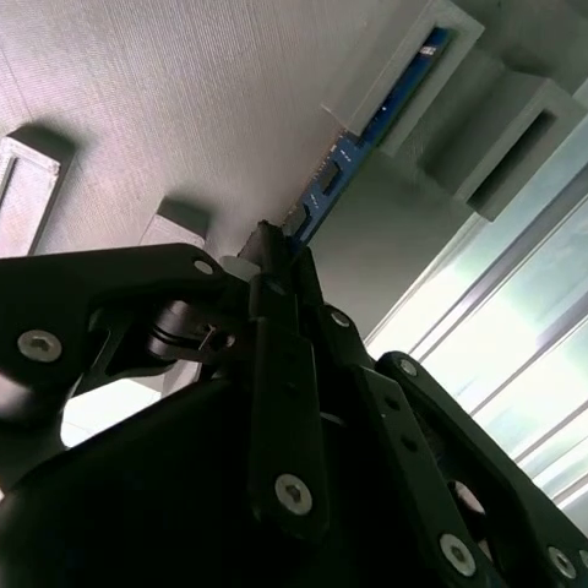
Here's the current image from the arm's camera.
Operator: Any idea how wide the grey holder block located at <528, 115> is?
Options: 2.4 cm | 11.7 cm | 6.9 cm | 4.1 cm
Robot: 2.4 cm
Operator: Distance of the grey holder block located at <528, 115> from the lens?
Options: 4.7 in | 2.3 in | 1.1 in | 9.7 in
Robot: 4.7 in
